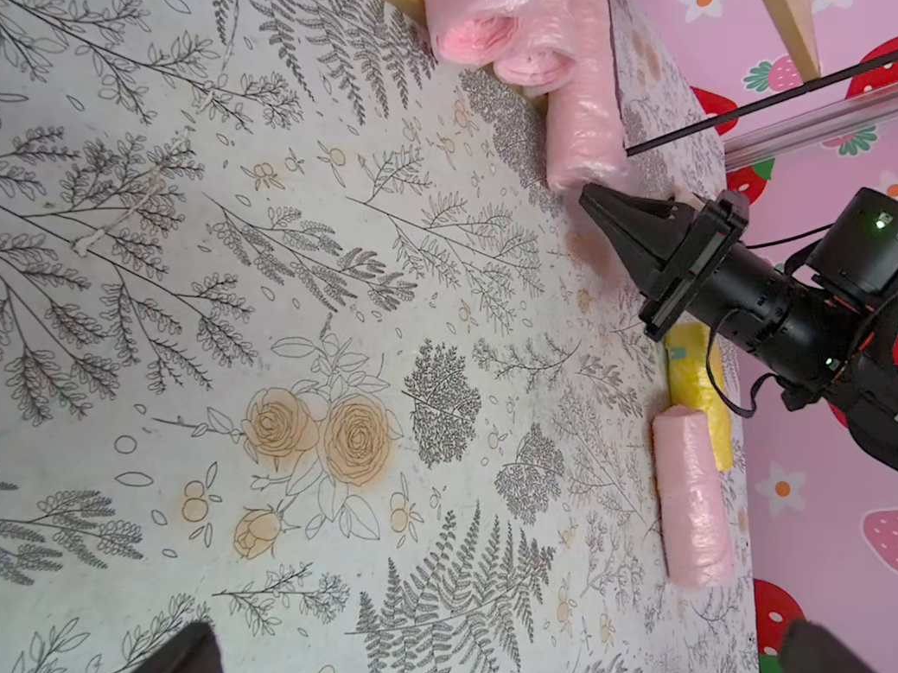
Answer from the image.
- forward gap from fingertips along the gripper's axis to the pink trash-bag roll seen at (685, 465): 32.1 centimeters
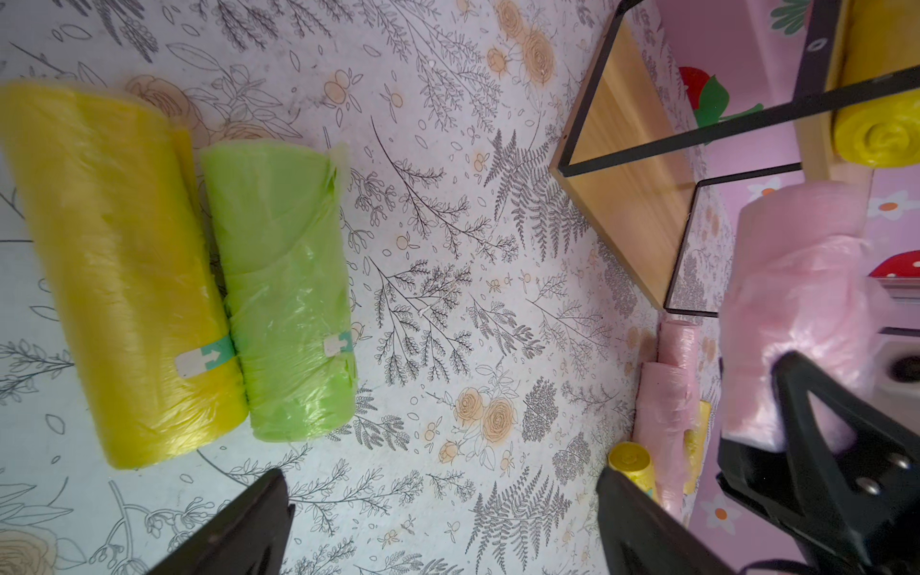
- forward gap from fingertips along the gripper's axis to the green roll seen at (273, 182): 8.7 centimeters
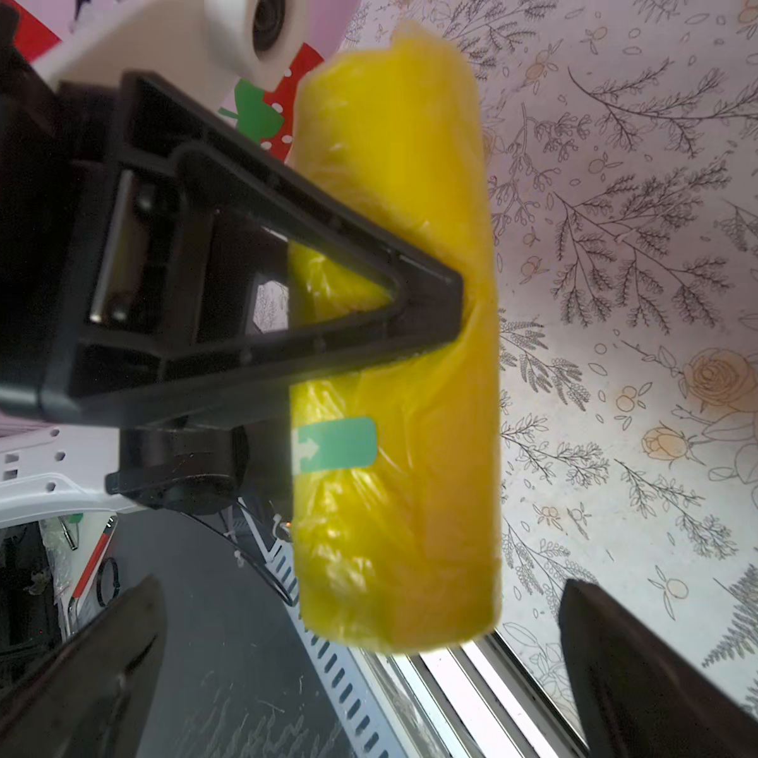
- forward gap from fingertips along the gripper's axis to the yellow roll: 0.9 centimeters
